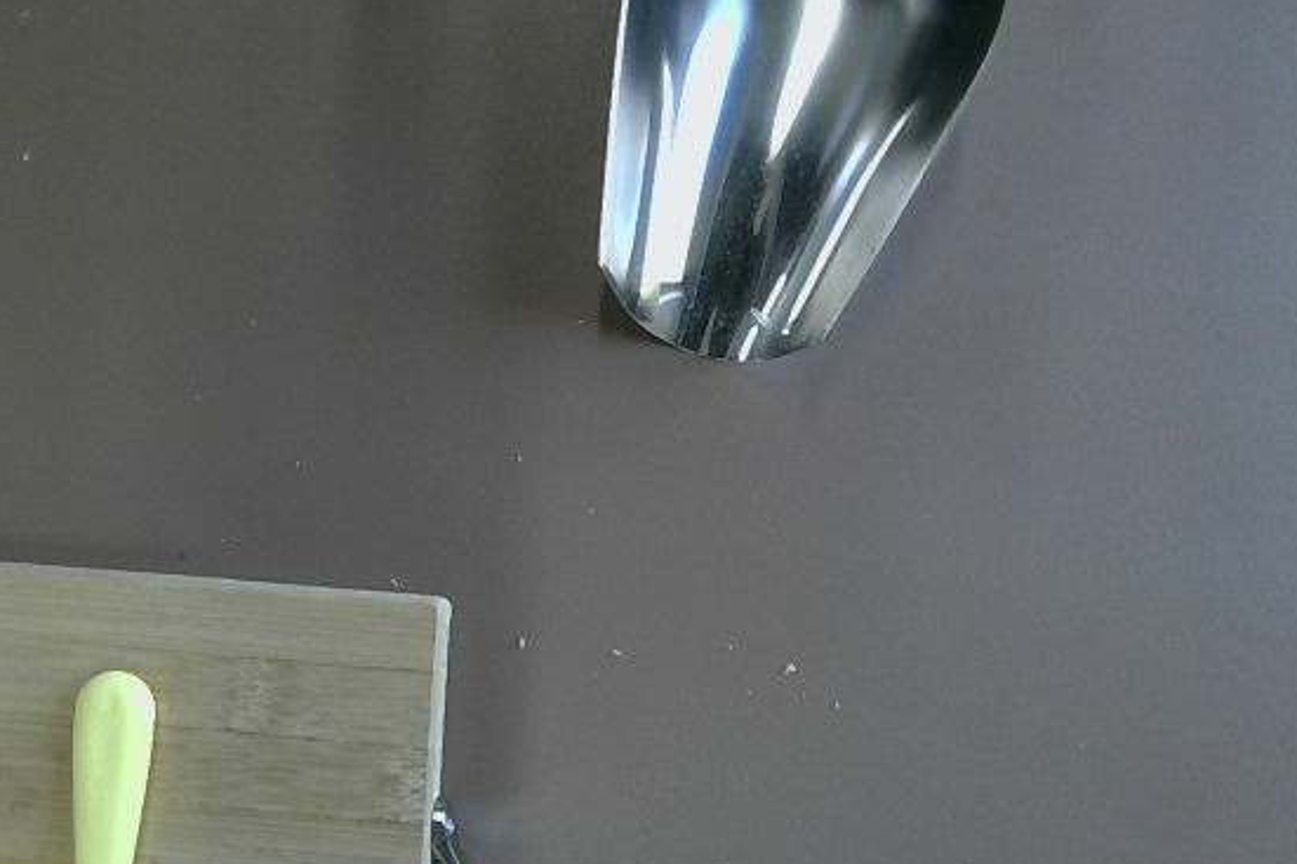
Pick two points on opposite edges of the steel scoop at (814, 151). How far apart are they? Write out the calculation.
Real size: about 8.5 cm
Edges: (610, 133), (927, 161)
Apparent size = sqrt((927 - 610)^2 + (161 - 133)^2) = 318 px
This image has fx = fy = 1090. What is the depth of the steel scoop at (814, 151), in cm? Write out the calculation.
Depth = focal length * real size / apparent size = 1090 * 8.5 / 318 = 29.1 cm
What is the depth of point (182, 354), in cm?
33.1
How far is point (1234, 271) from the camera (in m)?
0.32
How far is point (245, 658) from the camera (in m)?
0.32
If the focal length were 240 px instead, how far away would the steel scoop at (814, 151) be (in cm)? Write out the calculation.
Depth = focal length * real size / apparent size = 240 * 8.5 / 318 = 6.4 cm
